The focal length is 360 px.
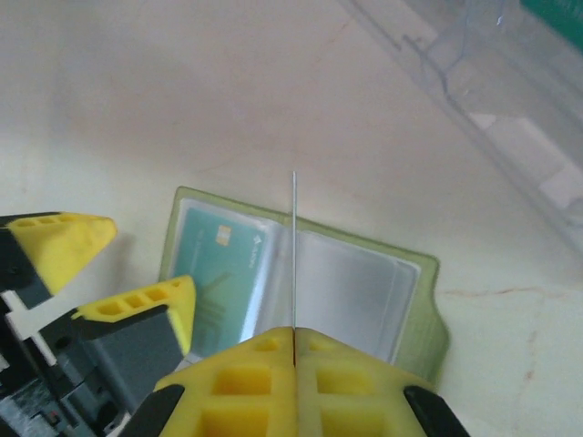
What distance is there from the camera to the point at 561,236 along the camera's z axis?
14.0 centimetres

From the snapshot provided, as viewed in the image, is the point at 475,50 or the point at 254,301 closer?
the point at 475,50

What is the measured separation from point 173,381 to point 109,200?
26.7cm

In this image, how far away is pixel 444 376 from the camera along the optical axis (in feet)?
0.528

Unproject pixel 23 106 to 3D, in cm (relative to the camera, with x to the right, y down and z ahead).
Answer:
(-28.8, -12.2, 38.2)

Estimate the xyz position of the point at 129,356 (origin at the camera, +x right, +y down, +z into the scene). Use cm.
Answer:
(-7.1, 6.1, 15.7)

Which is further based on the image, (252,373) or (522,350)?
(522,350)

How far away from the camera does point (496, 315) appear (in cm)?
15.1

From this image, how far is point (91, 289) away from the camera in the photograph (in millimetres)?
308

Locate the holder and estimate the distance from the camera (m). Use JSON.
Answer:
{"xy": [414, 314], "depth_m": 0.166}

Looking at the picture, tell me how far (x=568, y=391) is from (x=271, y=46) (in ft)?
0.730

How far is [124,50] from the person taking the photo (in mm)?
291

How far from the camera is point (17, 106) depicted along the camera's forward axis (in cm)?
39.0

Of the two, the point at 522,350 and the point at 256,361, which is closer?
the point at 256,361

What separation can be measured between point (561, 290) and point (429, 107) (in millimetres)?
95

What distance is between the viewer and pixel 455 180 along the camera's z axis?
16.1 cm

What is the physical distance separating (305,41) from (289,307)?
0.150 m

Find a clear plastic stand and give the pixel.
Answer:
[474, 82]

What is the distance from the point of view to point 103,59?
0.306m
